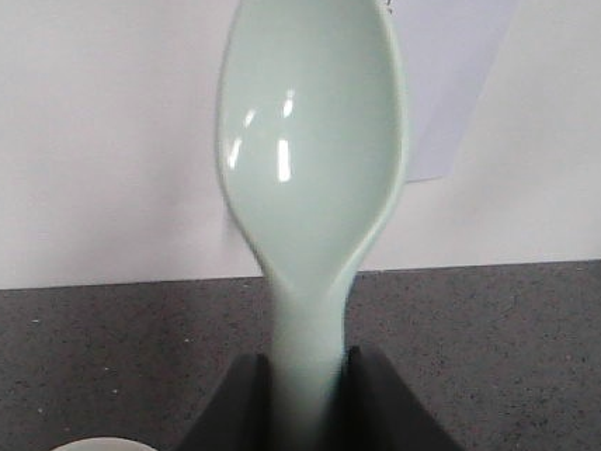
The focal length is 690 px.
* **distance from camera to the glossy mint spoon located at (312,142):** 13.1 cm
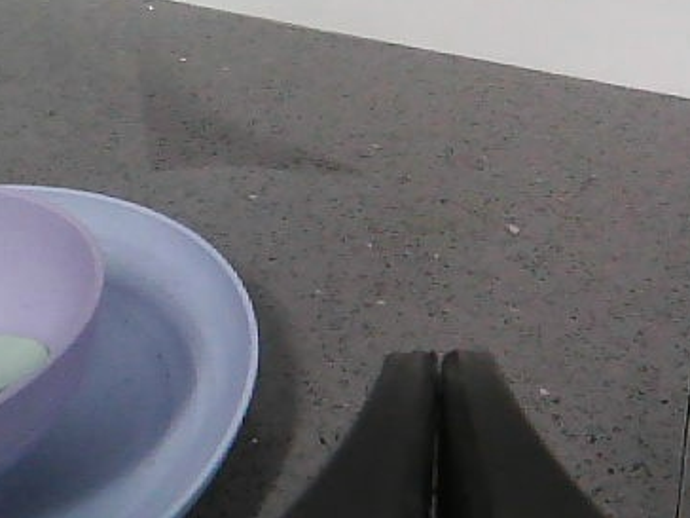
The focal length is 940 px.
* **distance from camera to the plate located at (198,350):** 35.2 cm
